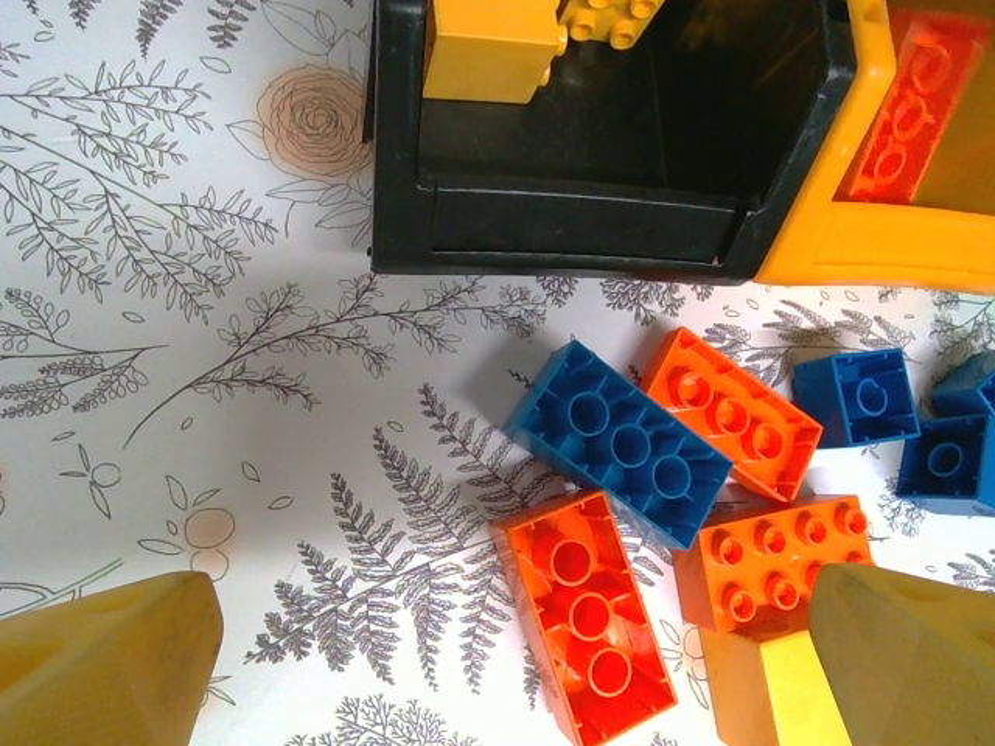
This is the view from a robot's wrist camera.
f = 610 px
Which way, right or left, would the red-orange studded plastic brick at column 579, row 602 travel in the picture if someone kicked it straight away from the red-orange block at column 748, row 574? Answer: left
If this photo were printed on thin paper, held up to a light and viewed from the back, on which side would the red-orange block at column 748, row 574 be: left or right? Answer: left
